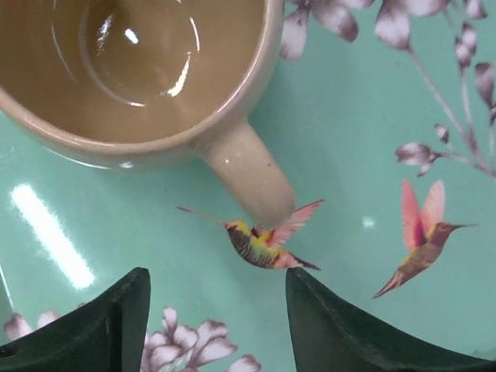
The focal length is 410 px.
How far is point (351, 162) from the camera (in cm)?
21.3
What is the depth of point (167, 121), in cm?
18.8
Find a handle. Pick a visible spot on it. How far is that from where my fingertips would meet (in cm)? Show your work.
Where the fingertips would meet: at (217, 274), depth ≈ 15.0 cm
Handle: at (238, 157), depth ≈ 12.4 cm
Forward = object depth − fingertip depth = 12.4 − 15.0 = -2.6 cm
Right of the fingertips ≈ 0.7 cm
Down from the fingertips ≈ -3.8 cm
Distance = √(forward² + right² + down²) = √((-2.6)² + 0.7² + (-3.8)²) = 4.7 cm
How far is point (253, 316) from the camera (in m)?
0.230
